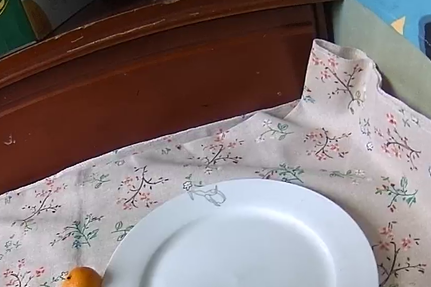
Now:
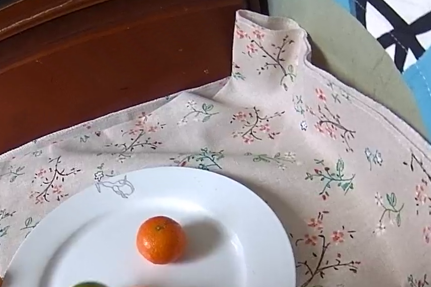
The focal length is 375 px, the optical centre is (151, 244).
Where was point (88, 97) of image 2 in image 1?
[170, 112]
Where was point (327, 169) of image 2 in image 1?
[392, 185]
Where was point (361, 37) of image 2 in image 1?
[428, 71]
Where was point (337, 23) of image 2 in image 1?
[406, 57]
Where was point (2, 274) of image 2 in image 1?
[101, 272]
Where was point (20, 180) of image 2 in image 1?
[105, 186]
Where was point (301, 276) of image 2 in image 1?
[380, 276]
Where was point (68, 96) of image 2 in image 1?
[152, 110]
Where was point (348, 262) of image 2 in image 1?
[416, 265]
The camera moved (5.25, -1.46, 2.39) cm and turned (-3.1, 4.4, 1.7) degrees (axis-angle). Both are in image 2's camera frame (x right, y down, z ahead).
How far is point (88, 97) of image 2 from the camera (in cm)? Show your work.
Same point in image 1: (170, 112)
Lens distortion: too large to triangulate
Depth ≈ 36.7 cm
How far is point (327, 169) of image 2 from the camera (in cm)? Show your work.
Same point in image 1: (392, 185)
Lens distortion: too large to triangulate
Depth ≈ 26.7 cm
